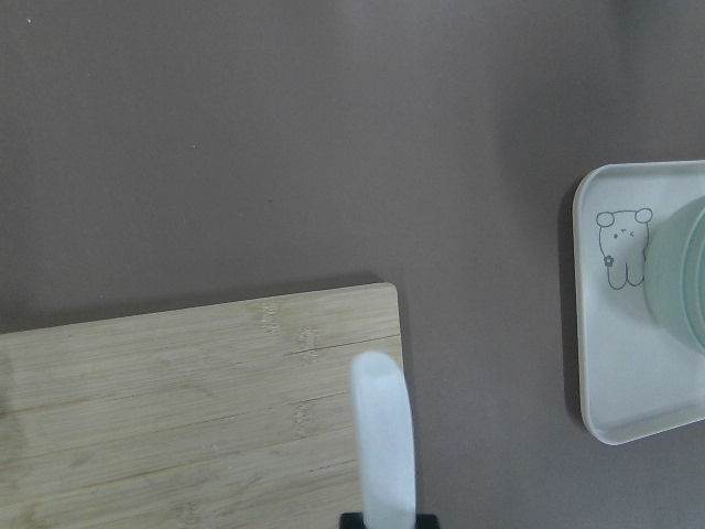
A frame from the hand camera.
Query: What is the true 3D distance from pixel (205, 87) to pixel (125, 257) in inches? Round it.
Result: Just about 4 in.
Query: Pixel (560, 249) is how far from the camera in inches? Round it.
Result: Somewhere near 15 in.
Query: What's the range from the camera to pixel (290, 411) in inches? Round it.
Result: It's about 12 in away.
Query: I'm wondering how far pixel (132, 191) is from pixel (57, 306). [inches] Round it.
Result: Around 3 in.
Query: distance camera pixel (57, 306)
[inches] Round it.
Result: It's about 11 in away.
